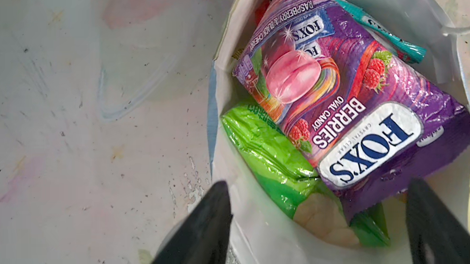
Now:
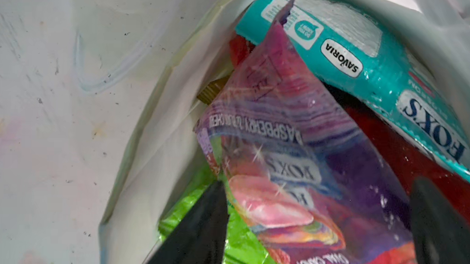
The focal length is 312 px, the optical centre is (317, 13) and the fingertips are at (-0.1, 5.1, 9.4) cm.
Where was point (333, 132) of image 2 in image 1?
[327, 0]
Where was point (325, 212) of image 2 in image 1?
[327, 53]
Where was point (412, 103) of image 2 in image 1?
[369, 21]
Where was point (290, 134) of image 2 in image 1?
[306, 6]
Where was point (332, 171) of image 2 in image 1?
[329, 17]
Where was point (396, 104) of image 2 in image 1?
[360, 18]
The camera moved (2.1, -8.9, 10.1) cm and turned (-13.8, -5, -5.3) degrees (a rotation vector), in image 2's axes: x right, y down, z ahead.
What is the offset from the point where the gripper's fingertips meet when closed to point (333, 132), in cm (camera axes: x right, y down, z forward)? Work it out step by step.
In image 1: (327, 0)
Lens distortion: small
Without the rotation = (327, 0) rotated by (13.8, 5, 5.3) degrees = (360, -76)
Parallax in y = -76 - 132 = -208 px
Pixels from centre = -76 - 13 = -89 px
Depth = (focal length * move down - pixels from centre * move ahead) / parallax = (312 * (-8.9) - (-89) * 10.1) / (-208) = (-2776.8 - (-898.9)) / (-208) = -1877.9 / (-208) = 9.0 cm
Right of the camera: about 0.5 cm
Down from the camera: about 3.2 cm
Offset = (right, down, depth) - fingertips = (0.5, 3.2, 9.0) - (-0.1, 5.1, 9.4) = (0.6, -1.9, -0.4) cm
Would closing now pinch that exact spot? no
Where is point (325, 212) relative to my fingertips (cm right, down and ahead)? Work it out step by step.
In image 1: (327, 53)
Lens distortion: small
Without the rotation = (327, 53) rotated by (13.8, 5, 5.3) degrees = (354, -20)
Parallax in y = -20 - 212 = -232 px
Pixels from centre = -20 - 13 = -33 px
Depth = (focal length * move down - pixels from centre * move ahead) / parallax = (312 * (-8.9) - (-33) * 10.1) / (-232) = (-2776.8 - (-333.3)) / (-232) = -2443.5 / (-232) = 10.5 cm
Right of the camera: about 0.3 cm
Down from the camera: about 6.2 cm
Offset = (right, down, depth) - fingertips = (0.3, 6.2, 10.5) - (-0.1, 5.1, 9.4) = (0.4, 1.1, 1.1) cm
Would closing now pinch that exact spot? maybe
